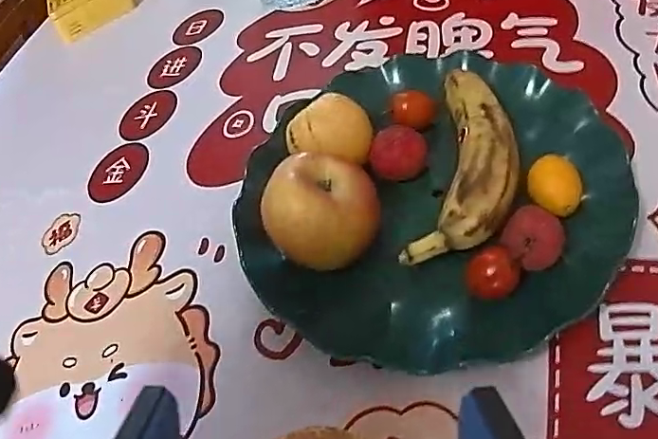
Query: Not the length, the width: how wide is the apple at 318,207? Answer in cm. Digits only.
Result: 6.5
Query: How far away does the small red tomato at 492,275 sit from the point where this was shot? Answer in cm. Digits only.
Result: 28.5
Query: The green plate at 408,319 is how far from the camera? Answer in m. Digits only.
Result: 0.300
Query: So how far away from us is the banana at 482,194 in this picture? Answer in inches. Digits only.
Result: 11.9
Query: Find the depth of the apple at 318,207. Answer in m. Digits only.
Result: 0.299
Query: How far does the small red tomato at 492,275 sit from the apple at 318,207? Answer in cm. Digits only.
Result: 9.6
